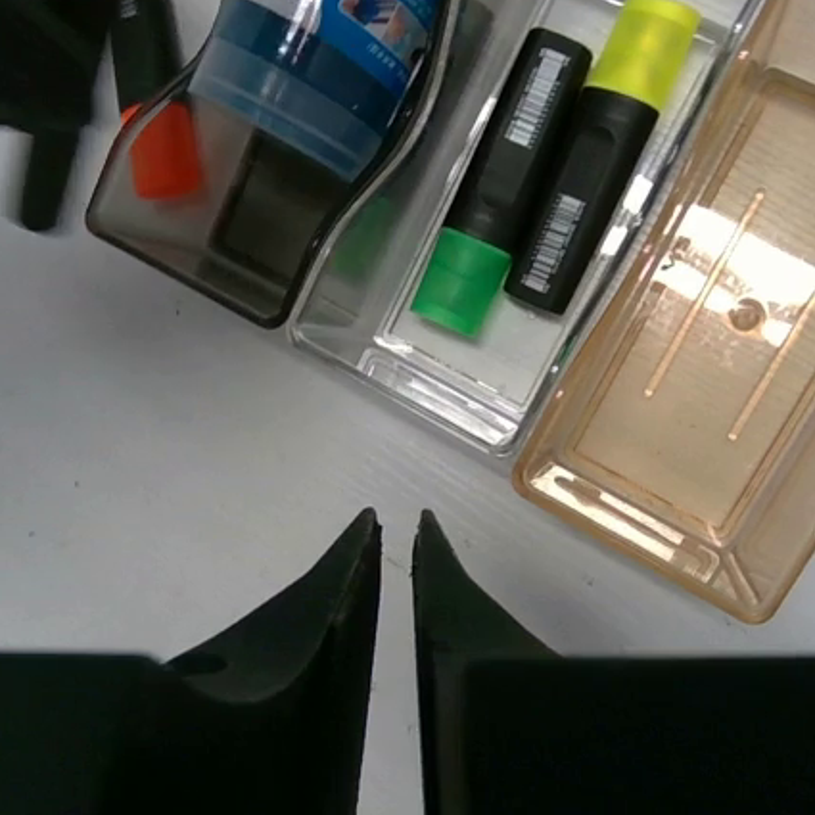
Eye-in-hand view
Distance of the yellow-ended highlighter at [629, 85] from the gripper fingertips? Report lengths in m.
The yellow-ended highlighter at [629, 85] is located 0.174 m from the end effector's fingertips.
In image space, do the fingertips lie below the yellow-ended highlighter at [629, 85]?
Yes.
